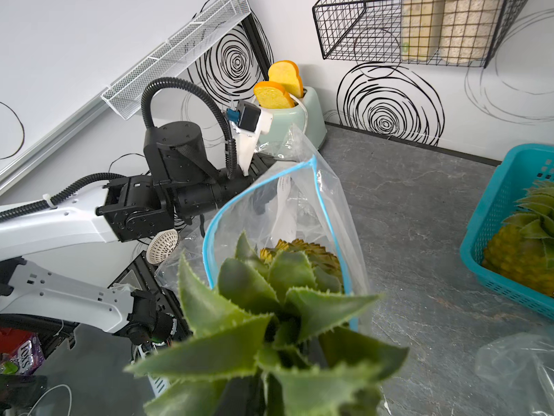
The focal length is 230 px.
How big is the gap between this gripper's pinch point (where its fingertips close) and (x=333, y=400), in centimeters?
4.5

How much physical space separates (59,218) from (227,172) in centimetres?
21.4

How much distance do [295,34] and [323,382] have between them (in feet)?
2.65

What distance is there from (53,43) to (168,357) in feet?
2.40

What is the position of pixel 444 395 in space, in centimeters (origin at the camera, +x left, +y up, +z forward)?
(-25.8, -26.9, 35.5)

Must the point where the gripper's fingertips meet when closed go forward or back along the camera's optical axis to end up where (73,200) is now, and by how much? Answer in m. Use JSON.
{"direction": "forward", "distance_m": 0.211}

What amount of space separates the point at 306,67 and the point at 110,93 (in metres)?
0.55

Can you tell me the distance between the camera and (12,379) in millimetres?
608

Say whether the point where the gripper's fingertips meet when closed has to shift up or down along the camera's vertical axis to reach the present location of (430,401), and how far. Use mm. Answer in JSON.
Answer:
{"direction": "down", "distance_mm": 229}

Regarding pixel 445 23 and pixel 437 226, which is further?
pixel 437 226

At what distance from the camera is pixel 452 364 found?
37.0 cm

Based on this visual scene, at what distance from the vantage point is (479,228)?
0.36 m

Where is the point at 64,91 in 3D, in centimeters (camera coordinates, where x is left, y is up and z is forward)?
(49.3, 25.1, 53.9)

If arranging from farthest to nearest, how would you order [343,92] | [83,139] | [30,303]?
[343,92] → [83,139] → [30,303]

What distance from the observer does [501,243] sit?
1.132ft

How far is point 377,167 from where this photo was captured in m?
0.63

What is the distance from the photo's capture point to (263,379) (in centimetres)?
6.6

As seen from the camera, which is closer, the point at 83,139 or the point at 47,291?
the point at 47,291

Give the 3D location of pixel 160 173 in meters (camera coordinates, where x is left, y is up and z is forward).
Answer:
(0.149, 0.041, 0.298)

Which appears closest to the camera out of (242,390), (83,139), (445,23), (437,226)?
(242,390)

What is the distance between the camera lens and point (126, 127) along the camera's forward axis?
0.65m

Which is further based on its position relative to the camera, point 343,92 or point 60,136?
point 343,92

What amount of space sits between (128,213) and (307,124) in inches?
19.79

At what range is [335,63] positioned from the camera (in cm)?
65.8

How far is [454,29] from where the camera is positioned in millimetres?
288

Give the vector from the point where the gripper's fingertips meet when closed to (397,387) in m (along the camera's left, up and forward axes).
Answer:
(-0.196, -0.224, 0.285)

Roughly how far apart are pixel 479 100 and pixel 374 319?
48.0 cm
